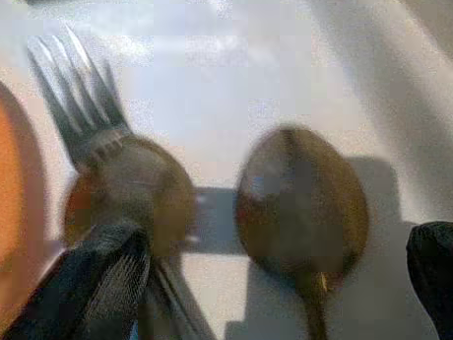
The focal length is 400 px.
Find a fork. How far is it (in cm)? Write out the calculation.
Pixel: (92, 124)
Endpoints: (50, 110), (104, 82)
Span in pixels = √((104 − 50)² + (110 − 82)²) = 61 px
Physical span ≈ 2.4 cm
Depth = focal length × physical span / span in pixels = 400 × 2.4 / 61 = 15.7 cm
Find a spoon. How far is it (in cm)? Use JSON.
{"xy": [301, 216], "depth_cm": 11.9}
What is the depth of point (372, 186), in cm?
12.3
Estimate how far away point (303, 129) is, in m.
0.14
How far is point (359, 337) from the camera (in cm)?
10.0
